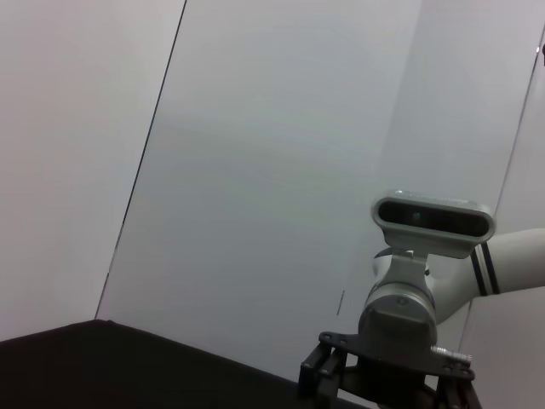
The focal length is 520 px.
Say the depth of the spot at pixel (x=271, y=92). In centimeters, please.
91.6 centimeters
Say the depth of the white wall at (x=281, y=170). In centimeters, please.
89.3 centimeters
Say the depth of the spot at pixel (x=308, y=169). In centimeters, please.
89.2 centimeters
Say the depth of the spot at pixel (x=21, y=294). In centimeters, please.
66.6 centimeters
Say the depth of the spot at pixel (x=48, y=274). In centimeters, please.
71.6 centimeters
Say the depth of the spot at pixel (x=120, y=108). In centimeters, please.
82.1 centimeters
